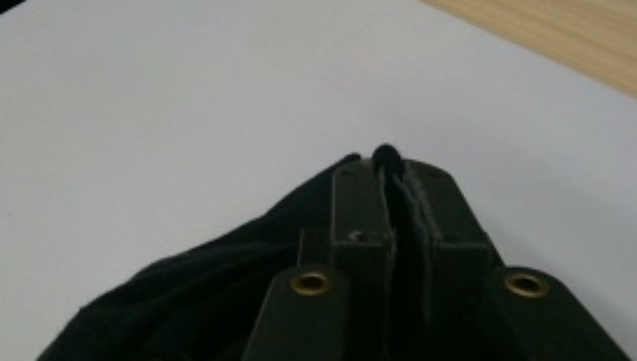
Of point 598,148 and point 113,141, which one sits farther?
point 113,141

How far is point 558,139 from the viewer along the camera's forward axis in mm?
225

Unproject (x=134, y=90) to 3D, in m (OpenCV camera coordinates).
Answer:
(-0.111, -0.055, 0.309)

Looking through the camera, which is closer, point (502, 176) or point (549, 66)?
point (502, 176)

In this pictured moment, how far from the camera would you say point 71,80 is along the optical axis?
328mm

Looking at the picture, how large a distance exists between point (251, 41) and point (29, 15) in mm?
202

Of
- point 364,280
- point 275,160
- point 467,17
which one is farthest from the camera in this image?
point 467,17

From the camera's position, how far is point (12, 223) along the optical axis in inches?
10.38

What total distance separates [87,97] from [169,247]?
13.6 centimetres

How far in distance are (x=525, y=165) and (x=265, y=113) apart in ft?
0.439

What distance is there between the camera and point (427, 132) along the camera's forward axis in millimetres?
243

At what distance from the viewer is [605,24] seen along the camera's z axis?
293 mm

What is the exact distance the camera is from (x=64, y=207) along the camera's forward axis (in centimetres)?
26.3

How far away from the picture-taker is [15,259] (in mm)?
249

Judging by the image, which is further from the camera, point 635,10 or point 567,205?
point 635,10

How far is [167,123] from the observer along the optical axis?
0.934 ft

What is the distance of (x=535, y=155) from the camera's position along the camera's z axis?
0.731 ft

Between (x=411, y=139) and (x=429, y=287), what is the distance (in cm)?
17.0

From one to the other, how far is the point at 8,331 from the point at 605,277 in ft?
0.804

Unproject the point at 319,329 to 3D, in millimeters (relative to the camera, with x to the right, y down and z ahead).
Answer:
(0, 18, 63)

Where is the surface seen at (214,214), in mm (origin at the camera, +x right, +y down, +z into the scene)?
(-48, 16, 240)

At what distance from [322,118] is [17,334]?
168 millimetres

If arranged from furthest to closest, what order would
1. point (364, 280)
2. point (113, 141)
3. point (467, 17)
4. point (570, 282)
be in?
point (467, 17) > point (113, 141) > point (570, 282) > point (364, 280)
